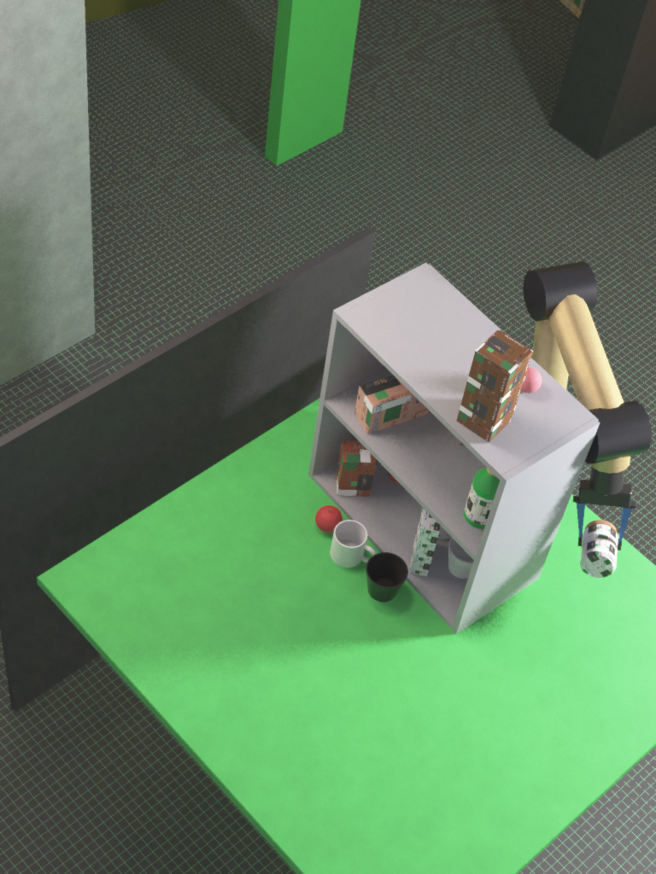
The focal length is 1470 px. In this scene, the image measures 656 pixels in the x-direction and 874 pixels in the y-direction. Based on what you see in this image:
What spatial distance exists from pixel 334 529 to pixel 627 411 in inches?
26.87

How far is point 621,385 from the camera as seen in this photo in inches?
183.79

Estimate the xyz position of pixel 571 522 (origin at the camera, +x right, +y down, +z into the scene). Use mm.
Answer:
(547, 193, 3298)

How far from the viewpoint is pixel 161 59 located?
5454mm

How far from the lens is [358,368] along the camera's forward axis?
3.084 metres

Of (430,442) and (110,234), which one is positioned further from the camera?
(110,234)

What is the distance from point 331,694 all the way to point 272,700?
122 millimetres

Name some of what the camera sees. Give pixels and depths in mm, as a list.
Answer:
- cup (385, 575): 3146 mm
- jar (599, 549): 2987 mm

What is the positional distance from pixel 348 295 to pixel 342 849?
1.372 meters

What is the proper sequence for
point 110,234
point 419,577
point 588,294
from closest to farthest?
1. point 588,294
2. point 419,577
3. point 110,234

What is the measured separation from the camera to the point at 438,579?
3.150 meters

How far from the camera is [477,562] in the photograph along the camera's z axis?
2.876 meters

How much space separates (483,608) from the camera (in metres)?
3.086

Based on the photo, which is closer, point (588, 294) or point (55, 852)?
point (588, 294)

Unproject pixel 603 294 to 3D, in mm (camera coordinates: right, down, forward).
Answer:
(924, -480, 4918)

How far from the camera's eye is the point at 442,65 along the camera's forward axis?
5.605 meters

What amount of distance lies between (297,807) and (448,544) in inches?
25.70

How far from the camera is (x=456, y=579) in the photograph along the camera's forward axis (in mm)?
3154
